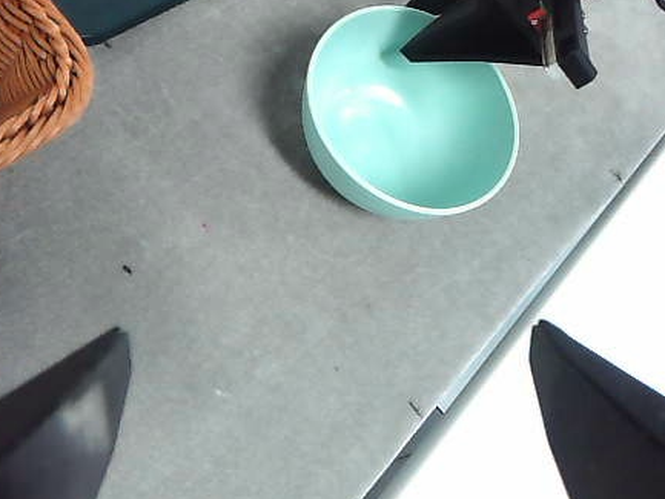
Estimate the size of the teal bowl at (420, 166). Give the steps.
Actual span ≈ 11.7 cm
Opposite edges: (301, 112), (516, 112)
Span in pixels = 516 - 301 = 215 px
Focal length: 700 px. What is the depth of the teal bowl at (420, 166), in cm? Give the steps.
Distance = focal length × actual span / span in pixels = 700 × 11.7 / 215 = 38.1 cm
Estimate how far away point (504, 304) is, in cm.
39.7
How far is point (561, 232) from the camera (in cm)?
43.1
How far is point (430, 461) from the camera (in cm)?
34.7
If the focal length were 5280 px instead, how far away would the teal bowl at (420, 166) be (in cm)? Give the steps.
Distance = focal length × actual span / span in pixels = 5280 × 11.7 / 215 = 287.3 cm
